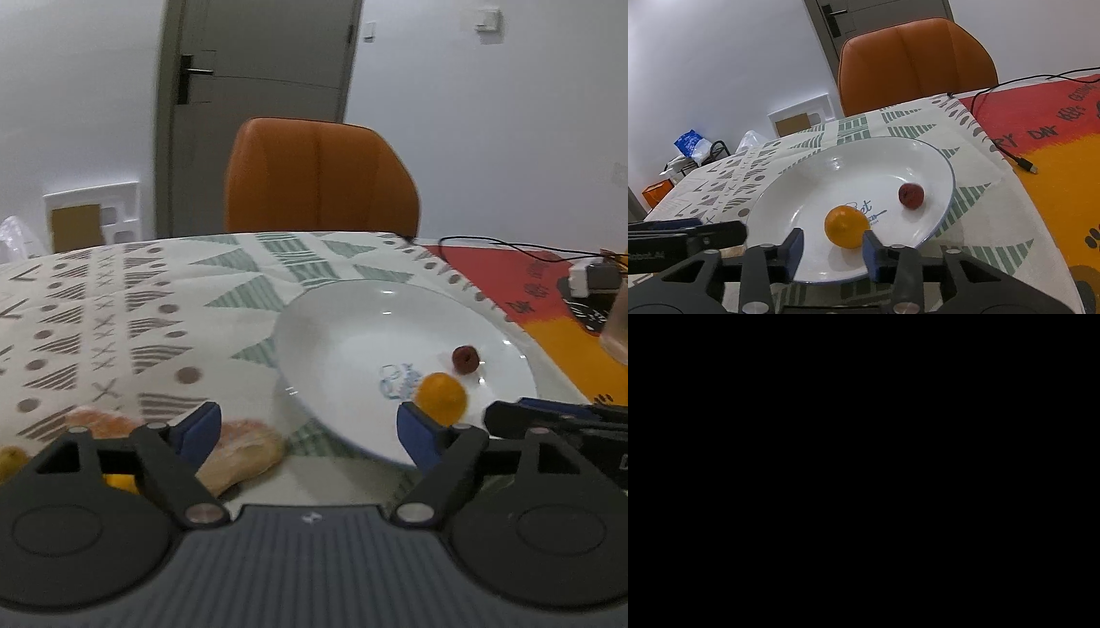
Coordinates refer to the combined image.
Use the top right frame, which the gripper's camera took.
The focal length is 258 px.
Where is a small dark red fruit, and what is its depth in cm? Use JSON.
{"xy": [910, 196], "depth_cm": 22.1}
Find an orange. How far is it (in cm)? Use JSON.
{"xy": [846, 226], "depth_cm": 21.1}
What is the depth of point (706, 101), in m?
1.79
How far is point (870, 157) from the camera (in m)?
0.30
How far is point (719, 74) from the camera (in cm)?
168.0
